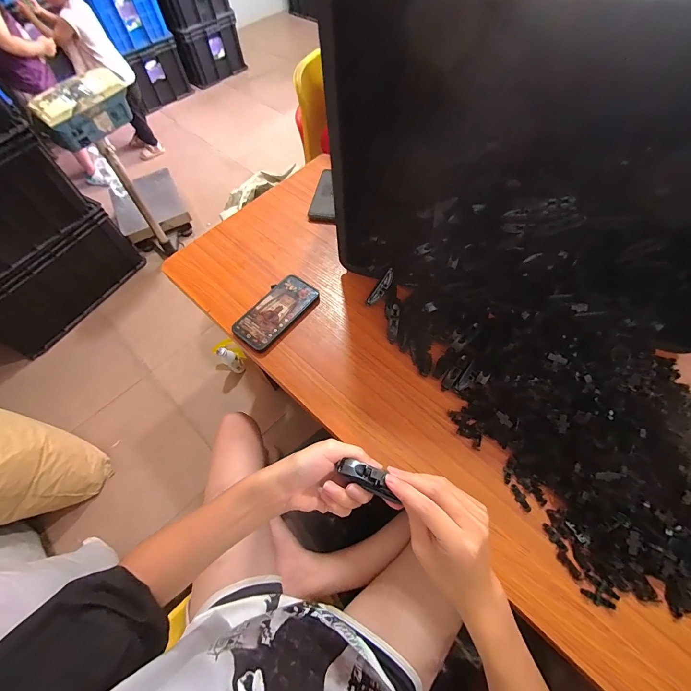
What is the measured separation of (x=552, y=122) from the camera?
1.972ft

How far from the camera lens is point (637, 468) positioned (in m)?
0.413

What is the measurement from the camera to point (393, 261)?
0.632 meters

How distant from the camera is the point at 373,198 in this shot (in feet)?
2.463

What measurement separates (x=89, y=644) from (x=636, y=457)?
58.7 cm

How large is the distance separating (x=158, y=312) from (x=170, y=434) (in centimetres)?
57.1

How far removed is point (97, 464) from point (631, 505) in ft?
4.431

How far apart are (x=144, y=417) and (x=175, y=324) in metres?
0.403

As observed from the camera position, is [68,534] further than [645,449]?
Yes

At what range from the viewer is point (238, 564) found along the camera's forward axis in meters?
0.567

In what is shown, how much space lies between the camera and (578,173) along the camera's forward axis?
0.611 metres

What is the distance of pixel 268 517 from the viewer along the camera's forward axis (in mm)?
325

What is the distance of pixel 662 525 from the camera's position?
0.391 m

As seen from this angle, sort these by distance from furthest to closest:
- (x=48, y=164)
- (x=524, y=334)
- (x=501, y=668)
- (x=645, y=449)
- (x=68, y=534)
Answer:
1. (x=48, y=164)
2. (x=68, y=534)
3. (x=524, y=334)
4. (x=645, y=449)
5. (x=501, y=668)

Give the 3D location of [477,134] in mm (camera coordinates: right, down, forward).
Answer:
(259, -413, 653)

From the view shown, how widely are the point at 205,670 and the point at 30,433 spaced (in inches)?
39.05

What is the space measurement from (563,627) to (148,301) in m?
1.687

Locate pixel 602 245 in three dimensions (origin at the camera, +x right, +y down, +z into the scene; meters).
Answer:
(0.438, -0.170, 0.569)

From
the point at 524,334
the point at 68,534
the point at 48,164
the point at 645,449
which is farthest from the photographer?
the point at 48,164

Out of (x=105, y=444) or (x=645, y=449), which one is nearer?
(x=645, y=449)

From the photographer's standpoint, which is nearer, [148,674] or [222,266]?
[148,674]

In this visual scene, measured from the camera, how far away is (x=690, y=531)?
15.49 inches

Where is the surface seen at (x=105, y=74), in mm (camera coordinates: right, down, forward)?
(-729, -822, 1014)
